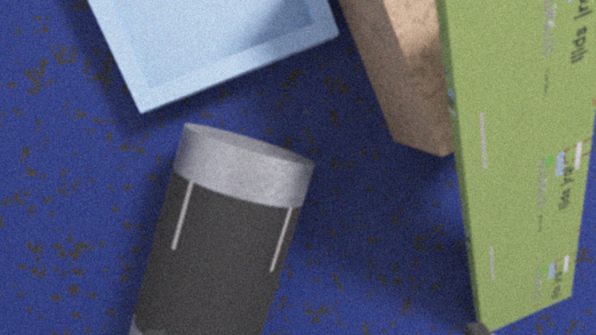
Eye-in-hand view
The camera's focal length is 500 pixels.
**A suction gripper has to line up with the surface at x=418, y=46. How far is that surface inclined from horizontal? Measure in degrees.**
0 degrees

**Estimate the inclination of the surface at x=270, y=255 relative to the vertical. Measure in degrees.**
45 degrees

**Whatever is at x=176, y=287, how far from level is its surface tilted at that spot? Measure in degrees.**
25 degrees

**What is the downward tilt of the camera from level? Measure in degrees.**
81 degrees

